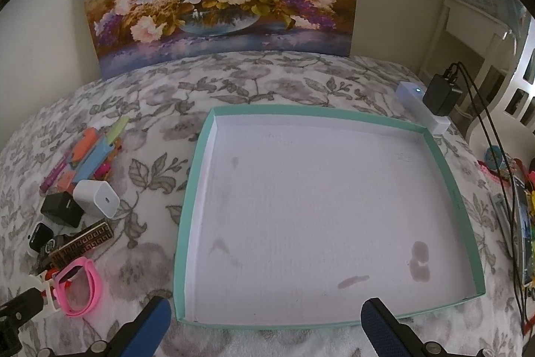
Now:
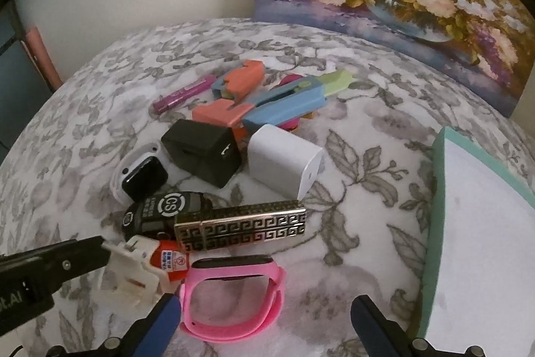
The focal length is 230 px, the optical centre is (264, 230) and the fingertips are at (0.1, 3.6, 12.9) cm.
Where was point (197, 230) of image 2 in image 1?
[58, 255]
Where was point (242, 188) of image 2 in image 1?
[86, 222]
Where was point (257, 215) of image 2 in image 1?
[81, 236]
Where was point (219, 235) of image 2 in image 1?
[69, 254]
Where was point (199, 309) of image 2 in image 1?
[76, 301]
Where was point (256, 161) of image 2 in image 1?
[81, 204]
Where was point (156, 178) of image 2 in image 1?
[48, 235]
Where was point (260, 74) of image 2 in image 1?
[92, 138]
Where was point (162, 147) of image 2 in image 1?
[44, 216]
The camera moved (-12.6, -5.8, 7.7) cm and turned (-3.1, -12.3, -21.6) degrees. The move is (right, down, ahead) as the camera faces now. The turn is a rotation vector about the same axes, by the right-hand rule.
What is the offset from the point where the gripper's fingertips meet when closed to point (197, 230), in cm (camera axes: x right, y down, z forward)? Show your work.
Match in image 1: (58, 255)
Lens distortion: too large to triangulate
Depth by eye: about 12.5 cm
Right of the camera = (x - centre x) * depth / focal length = (197 - 264) * 12.5 / 230 = -3.6 cm
Down from the camera = (y - centre y) * depth / focal length = (230 - 230) * 12.5 / 230 = 0.0 cm
From the fingertips = (right, down, depth) - fingertips = (-3.6, 0.0, 12.5) - (0.1, 3.6, 12.9) = (-3.7, -3.6, -0.4) cm
If I closed now, would that point be between the fingertips? no
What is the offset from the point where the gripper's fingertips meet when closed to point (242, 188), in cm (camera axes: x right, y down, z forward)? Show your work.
Match in image 1: (86, 222)
Lens distortion: too large to triangulate
Depth by eye: about 17.0 cm
Right of the camera = (x - centre x) * depth / focal length = (242 - 264) * 17.0 / 230 = -1.6 cm
Down from the camera = (y - centre y) * depth / focal length = (188 - 230) * 17.0 / 230 = -3.1 cm
From the fingertips = (right, down, depth) - fingertips = (-1.6, -3.1, 17.0) - (0.1, 3.6, 12.9) = (-1.7, -6.7, 4.1) cm
If I closed now, would that point be between the fingertips? no
